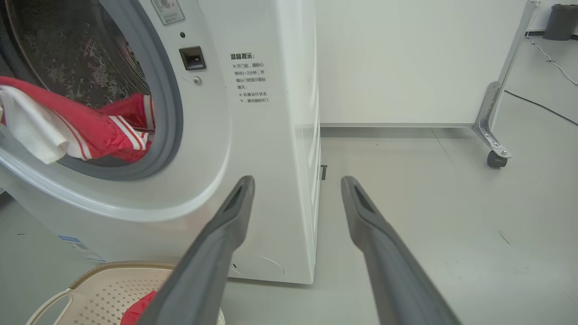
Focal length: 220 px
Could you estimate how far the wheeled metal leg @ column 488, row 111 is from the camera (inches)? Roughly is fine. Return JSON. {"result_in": 28}
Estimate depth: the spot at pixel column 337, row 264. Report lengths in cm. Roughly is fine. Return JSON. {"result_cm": 49}
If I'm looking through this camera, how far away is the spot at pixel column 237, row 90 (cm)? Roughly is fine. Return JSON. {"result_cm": 20}
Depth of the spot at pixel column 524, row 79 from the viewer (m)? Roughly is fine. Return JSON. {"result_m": 1.23}
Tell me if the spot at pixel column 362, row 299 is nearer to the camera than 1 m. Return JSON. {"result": true}
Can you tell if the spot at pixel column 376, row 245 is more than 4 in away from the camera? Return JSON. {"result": false}
